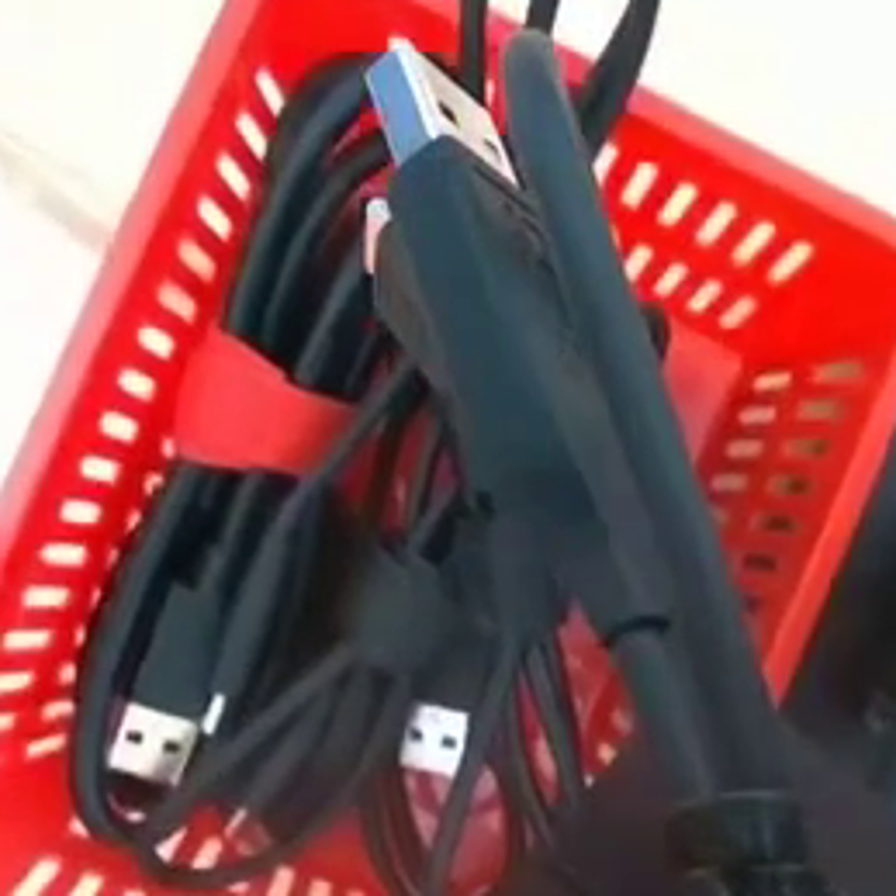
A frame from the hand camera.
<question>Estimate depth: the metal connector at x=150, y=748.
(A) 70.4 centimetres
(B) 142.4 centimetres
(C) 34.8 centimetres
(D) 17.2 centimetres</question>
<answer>D</answer>
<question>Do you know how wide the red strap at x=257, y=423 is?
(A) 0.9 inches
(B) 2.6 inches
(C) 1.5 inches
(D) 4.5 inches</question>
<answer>A</answer>
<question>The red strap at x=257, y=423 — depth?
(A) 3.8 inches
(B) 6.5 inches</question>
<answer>B</answer>
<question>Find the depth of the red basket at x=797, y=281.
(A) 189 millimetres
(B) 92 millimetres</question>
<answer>A</answer>
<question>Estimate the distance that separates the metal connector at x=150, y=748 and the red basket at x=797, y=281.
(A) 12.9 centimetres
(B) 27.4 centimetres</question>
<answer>A</answer>
